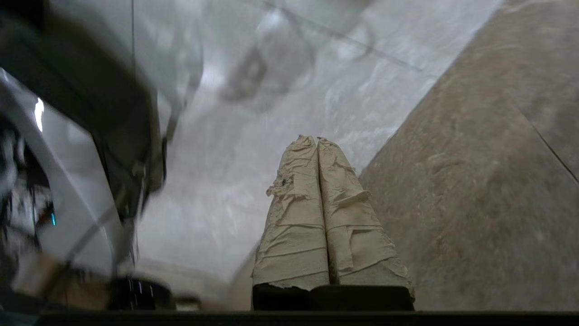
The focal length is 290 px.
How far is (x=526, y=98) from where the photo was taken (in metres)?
0.373

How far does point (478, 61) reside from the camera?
1.562 ft

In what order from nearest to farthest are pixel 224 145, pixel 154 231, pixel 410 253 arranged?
1. pixel 410 253
2. pixel 224 145
3. pixel 154 231

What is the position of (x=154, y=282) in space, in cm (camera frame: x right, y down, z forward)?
(-60.7, 53.0, 128.6)

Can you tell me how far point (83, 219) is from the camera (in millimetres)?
542

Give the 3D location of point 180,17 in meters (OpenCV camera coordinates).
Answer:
(-0.202, -0.268, 0.533)

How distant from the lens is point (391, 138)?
669 millimetres

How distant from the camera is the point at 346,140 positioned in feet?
2.283

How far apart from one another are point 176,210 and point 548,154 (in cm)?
91.2

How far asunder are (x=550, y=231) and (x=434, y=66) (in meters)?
0.361

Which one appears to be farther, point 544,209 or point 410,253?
point 410,253

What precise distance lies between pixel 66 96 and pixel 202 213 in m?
0.583

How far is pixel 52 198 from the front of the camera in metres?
0.506

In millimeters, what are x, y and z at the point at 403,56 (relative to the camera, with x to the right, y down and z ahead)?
(213, -202, 549)

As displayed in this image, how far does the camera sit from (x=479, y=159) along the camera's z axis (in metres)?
0.416

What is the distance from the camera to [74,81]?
43.4 cm

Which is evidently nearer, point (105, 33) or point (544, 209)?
point (544, 209)

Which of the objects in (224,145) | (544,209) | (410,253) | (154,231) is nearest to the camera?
(544,209)

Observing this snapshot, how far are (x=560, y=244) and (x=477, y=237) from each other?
9.6 centimetres

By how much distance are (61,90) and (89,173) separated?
0.463ft

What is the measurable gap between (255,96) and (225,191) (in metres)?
0.337

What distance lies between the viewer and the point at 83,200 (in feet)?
1.676

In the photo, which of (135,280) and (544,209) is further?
(135,280)
